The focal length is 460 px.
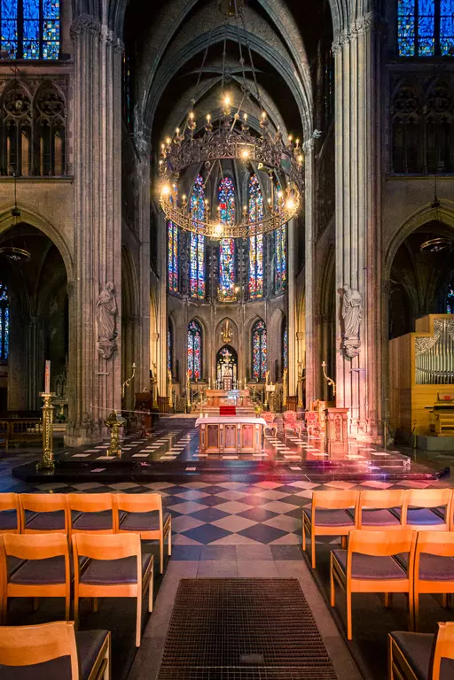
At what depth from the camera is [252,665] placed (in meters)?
3.07

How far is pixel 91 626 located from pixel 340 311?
42.6ft

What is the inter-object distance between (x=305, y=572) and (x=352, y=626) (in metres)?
1.09

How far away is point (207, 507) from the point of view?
707cm

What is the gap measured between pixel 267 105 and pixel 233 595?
1161 inches

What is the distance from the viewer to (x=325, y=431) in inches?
464

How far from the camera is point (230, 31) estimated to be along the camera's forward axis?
23781 mm

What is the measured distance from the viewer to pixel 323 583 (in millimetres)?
4348

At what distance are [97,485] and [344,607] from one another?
19.3 ft

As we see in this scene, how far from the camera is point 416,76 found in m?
15.9

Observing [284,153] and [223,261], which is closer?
[284,153]

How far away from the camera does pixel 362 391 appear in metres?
14.6

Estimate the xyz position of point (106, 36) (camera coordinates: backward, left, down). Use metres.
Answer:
(-15.24, 4.00, -10.12)

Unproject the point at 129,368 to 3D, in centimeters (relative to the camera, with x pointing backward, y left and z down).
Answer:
(-2159, 462, 136)

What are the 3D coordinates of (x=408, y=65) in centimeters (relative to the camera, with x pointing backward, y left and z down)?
(-1584, -628, -953)

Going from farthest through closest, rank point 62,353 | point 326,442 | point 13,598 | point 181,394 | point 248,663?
point 181,394 > point 62,353 > point 326,442 > point 13,598 > point 248,663

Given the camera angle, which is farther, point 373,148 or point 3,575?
point 373,148

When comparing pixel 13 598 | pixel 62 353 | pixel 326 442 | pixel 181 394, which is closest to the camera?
pixel 13 598

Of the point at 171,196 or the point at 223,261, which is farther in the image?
the point at 223,261

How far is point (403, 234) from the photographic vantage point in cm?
1561

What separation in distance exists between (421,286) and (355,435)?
1097 cm

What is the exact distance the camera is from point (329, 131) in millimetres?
19672

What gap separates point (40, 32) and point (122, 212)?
6.54m
